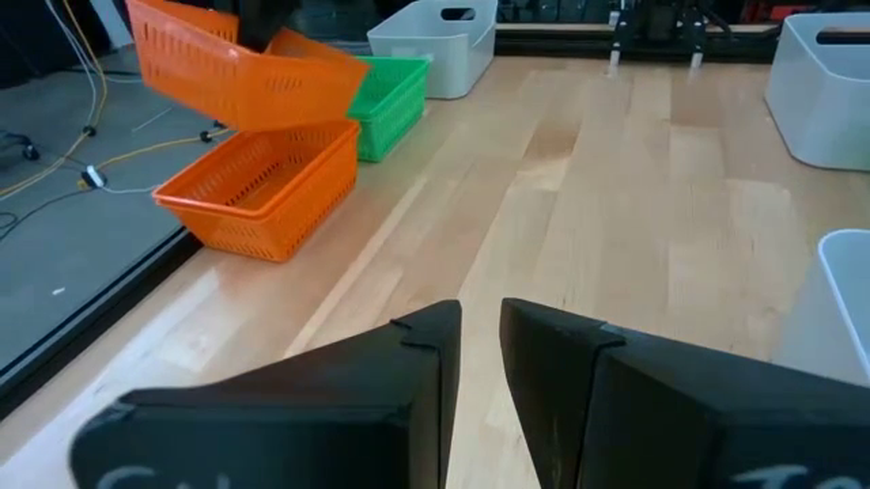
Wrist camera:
The side offset from the fingertips to the held basket at x=245, y=75 works out to 0.15 meters left.
The fingertips would draw level with the held basket at x=245, y=75 after a forward move of 0.23 meters.
In the gripper's frame, the held basket at x=245, y=75 sits relative to its pointing line, up or down, at 0.06 meters up.
